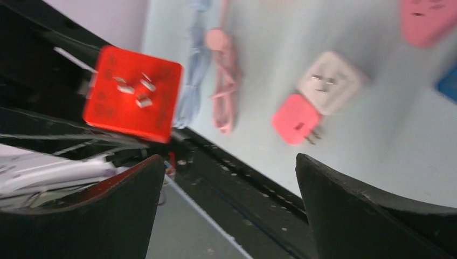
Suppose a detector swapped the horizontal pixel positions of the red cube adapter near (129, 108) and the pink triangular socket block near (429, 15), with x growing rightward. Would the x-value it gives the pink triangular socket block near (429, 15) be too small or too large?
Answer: too small
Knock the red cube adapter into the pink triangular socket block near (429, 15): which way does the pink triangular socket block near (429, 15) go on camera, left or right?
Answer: right
